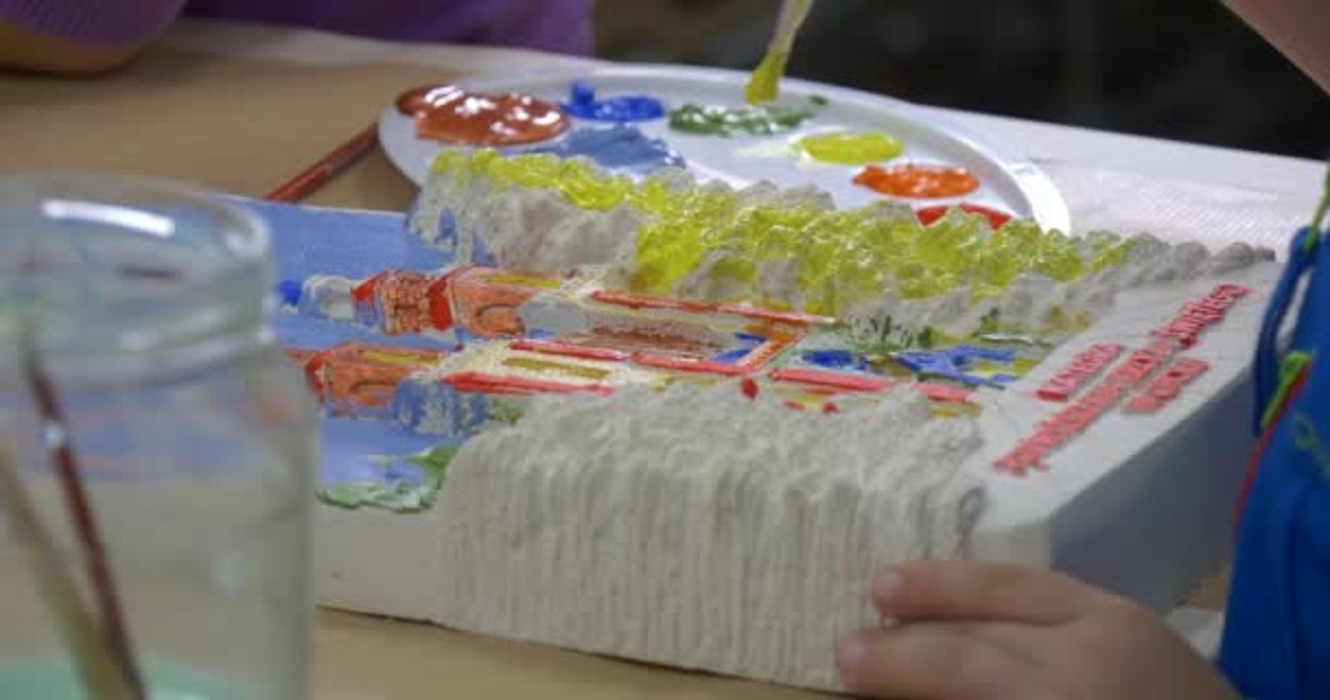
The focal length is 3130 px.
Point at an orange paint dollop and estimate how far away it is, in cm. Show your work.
Location: (482, 117)
Opposite edges: (397, 106), (569, 125)
Size in pixels = √((569 − 397)² + (125 − 106)²) = 173 px
Actual size ≈ 5.9 cm
Distance = focal length × actual size / size in pixels = 3130 × 5.9 / 173 = 106.7 cm
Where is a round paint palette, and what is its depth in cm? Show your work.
Location: (773, 152)
Opposite edges: (392, 106), (1042, 171)
Size in pixels = √((1042 − 392)² + (171 − 106)²) = 653 px
Actual size ≈ 21.9 cm
Distance = focal length × actual size / size in pixels = 3130 × 21.9 / 653 = 105.0 cm
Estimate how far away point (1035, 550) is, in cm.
71.3
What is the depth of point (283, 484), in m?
0.60
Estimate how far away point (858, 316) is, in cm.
81.4
